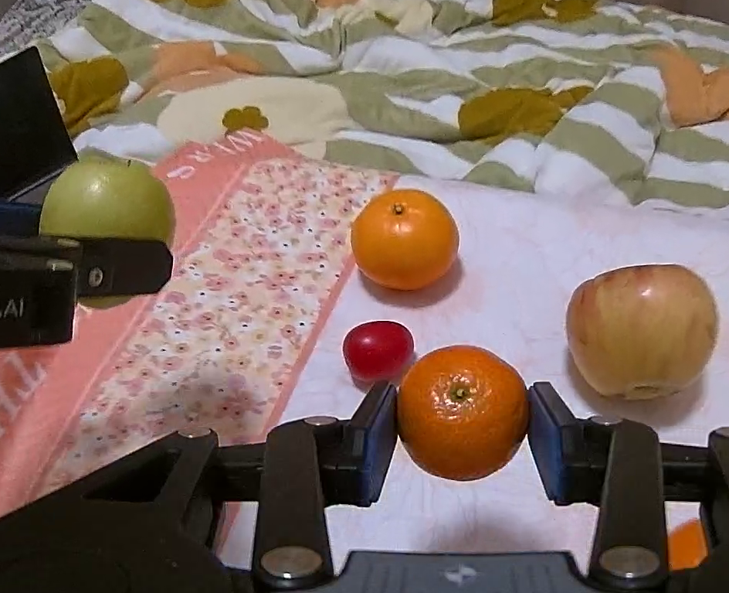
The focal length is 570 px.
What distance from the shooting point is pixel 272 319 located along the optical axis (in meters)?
0.324

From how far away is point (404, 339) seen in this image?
0.282 meters

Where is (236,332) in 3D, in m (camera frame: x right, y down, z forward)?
(-0.072, 0.021, 0.320)

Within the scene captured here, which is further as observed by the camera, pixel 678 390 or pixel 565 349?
pixel 565 349

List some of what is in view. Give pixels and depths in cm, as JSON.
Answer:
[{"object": "pink towel", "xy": [203, 324], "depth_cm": 32.6}, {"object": "mandarin", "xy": [461, 422], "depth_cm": 12.5}]

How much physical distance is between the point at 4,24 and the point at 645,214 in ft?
4.646

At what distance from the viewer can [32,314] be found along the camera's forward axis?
0.114 meters

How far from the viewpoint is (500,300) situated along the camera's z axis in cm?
31.7

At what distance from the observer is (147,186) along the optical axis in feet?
0.611

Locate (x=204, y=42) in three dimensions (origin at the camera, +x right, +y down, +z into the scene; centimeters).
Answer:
(-29.6, -43.7, 92.4)

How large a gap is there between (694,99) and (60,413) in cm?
90.1

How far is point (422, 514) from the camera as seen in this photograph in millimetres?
239

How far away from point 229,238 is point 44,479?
19.3 cm

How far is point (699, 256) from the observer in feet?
1.058

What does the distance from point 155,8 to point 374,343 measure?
102.4cm

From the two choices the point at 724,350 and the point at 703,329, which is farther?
the point at 724,350

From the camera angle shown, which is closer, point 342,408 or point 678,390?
point 678,390

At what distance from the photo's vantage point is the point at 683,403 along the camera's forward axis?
0.256 meters
